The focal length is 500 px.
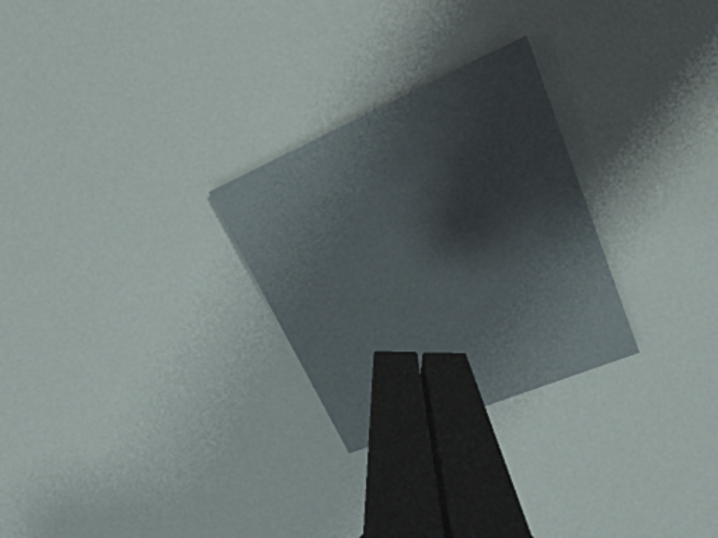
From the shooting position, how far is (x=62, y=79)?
147 mm

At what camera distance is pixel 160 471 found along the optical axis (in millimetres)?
184

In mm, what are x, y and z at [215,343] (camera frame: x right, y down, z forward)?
(-48, 25, 167)

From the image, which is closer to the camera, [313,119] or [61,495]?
[313,119]

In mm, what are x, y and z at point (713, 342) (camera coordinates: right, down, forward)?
(108, 22, 152)

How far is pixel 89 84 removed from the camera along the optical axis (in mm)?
146

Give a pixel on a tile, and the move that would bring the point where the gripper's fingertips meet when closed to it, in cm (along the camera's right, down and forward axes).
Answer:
(434,241), offset (1.1, -3.5, 4.4)

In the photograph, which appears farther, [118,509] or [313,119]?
[118,509]

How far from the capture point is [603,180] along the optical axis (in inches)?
5.55

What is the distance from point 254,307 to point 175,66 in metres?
0.076

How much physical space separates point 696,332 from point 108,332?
189mm

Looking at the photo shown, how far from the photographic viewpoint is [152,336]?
16.8 cm

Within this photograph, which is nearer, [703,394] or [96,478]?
[703,394]

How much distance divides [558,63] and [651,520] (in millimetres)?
154

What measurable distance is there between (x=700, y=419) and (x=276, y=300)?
14.1 centimetres

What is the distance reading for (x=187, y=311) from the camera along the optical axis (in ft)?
0.539

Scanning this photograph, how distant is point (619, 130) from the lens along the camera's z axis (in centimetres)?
13.7

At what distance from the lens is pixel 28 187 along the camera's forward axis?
15.7 centimetres
